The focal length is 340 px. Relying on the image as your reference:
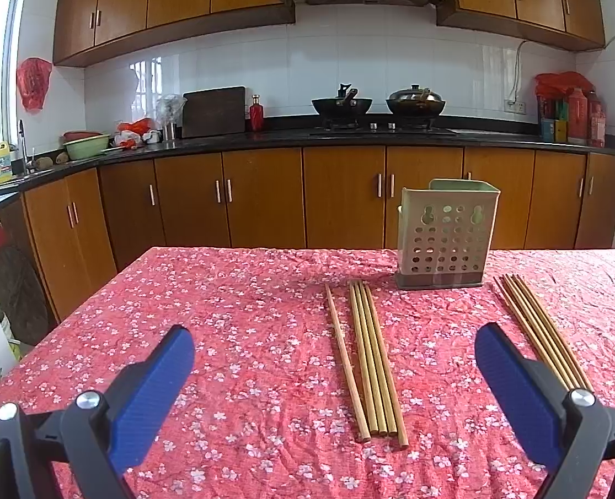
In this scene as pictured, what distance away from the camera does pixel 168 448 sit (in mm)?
224

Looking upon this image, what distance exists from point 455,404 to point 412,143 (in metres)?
1.362

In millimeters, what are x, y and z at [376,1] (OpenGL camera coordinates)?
(380, 1474, -1594)

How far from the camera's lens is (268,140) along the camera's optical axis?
1474mm

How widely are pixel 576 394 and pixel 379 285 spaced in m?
0.412

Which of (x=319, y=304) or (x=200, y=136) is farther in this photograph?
(x=200, y=136)

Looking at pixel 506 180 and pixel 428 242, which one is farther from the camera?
pixel 506 180

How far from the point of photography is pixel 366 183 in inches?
59.39

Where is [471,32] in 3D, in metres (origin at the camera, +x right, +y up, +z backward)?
(1.016, 1.377, -1.634)

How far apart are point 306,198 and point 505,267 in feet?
3.766

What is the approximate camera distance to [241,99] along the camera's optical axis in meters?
1.877

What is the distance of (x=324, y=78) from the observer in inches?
72.72

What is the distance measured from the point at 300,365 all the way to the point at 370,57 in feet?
6.429

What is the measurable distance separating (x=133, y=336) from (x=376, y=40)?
2.023 m

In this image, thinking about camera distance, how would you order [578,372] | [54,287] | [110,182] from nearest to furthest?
[578,372], [54,287], [110,182]

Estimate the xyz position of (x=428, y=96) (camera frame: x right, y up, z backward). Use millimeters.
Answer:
(594, 764, -1492)

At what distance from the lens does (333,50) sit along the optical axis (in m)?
1.777

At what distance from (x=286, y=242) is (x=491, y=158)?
107.9cm

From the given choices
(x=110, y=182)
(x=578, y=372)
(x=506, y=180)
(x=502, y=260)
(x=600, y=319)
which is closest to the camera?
(x=578, y=372)

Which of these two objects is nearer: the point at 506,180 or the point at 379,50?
the point at 506,180

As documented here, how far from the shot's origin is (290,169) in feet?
4.950

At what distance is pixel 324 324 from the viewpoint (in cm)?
39.0

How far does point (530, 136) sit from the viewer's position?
64.49 inches
